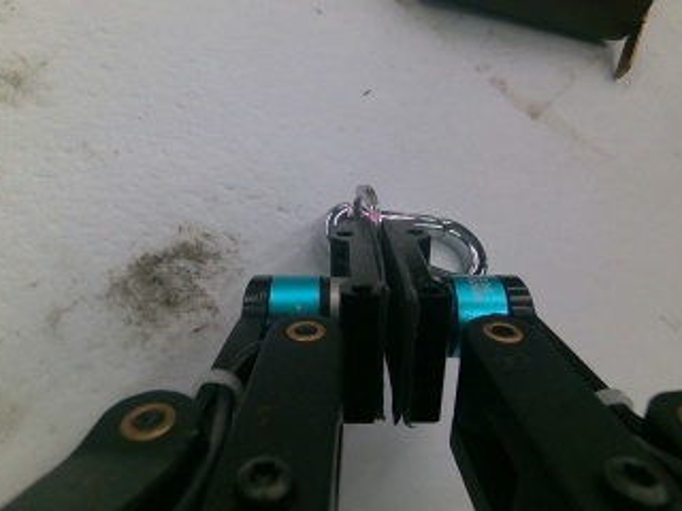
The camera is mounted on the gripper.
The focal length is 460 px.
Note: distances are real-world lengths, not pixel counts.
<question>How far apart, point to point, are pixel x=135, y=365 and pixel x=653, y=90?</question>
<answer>~9.3 inches</answer>
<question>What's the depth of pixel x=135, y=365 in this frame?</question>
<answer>4.1 inches or so.</answer>
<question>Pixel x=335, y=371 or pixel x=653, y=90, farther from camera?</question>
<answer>It would be pixel x=653, y=90.</answer>
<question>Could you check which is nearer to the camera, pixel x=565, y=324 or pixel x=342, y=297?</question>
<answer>Pixel x=342, y=297 is closest.</answer>
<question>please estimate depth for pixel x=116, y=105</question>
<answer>That's 5.2 inches.</answer>
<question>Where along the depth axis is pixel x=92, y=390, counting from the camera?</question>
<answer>Looks like 3.9 inches.</answer>
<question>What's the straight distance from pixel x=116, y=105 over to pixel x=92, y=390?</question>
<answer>Best guess: 3.2 inches.</answer>
